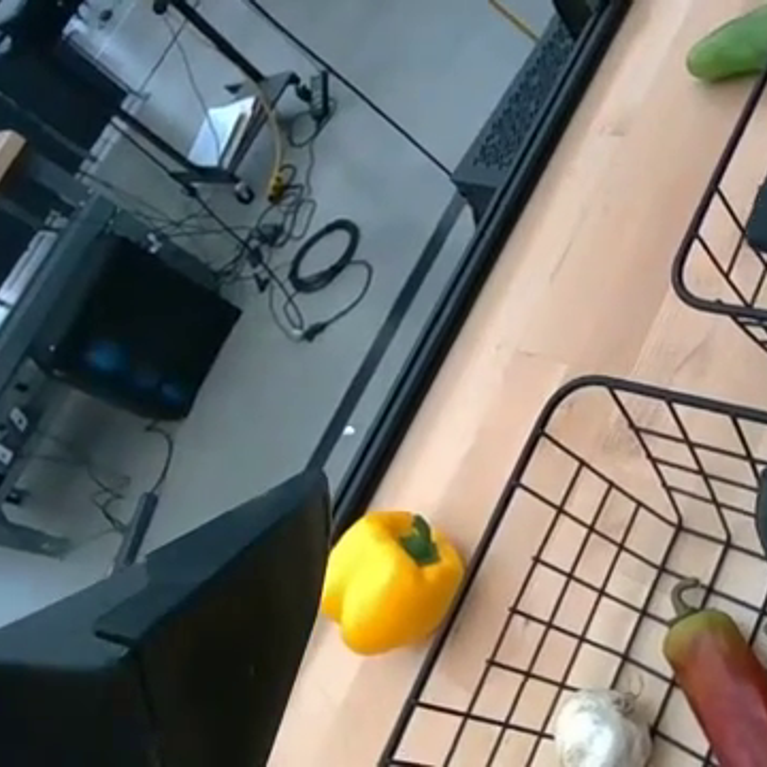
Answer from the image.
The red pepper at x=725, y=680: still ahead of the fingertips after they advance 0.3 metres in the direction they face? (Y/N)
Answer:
N.
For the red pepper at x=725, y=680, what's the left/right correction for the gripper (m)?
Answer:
0.099 metres to the right.
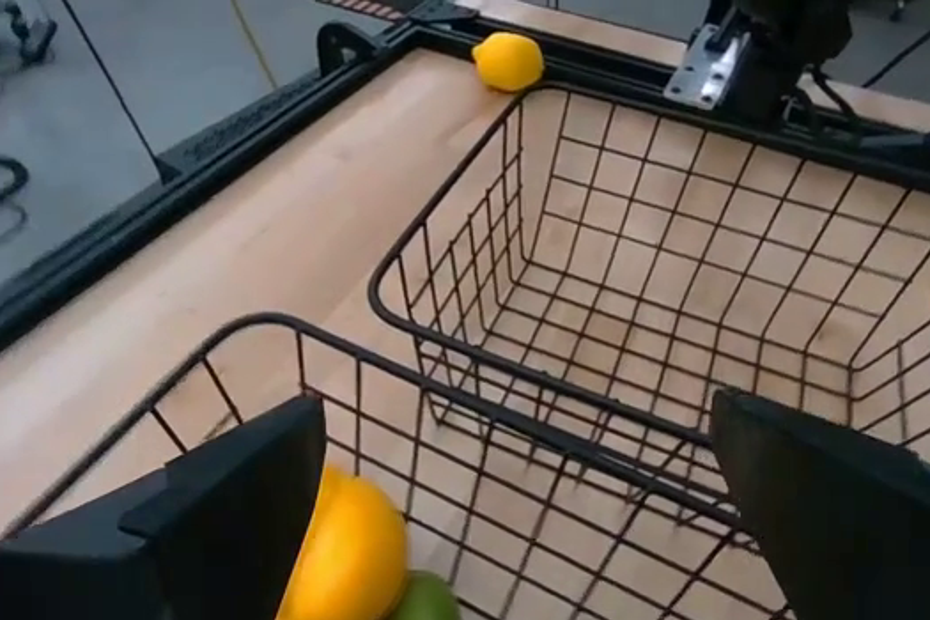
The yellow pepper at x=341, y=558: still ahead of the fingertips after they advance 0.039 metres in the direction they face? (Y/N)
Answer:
Y.
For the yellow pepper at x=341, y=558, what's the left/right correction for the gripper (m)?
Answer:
0.057 metres to the left.
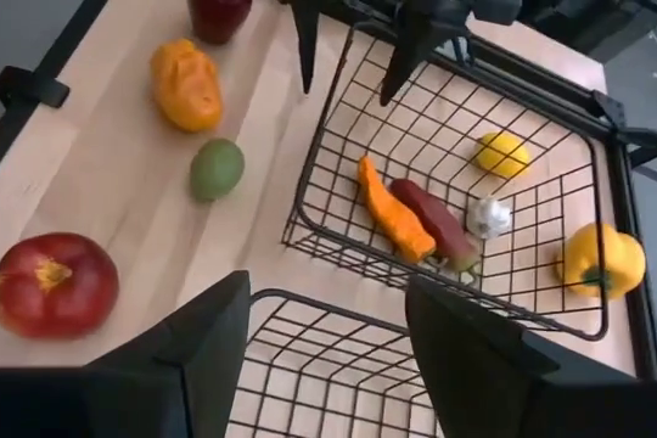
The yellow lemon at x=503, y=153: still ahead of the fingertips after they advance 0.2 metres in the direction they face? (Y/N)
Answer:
Y.
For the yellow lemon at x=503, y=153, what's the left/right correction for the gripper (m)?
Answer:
0.238 metres to the right.
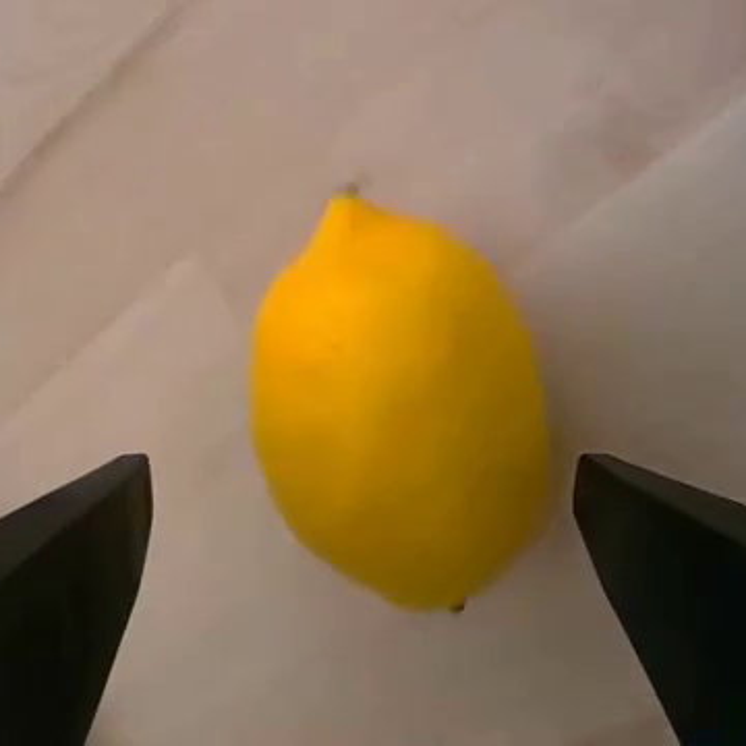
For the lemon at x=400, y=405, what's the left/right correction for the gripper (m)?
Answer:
0.003 metres to the right.
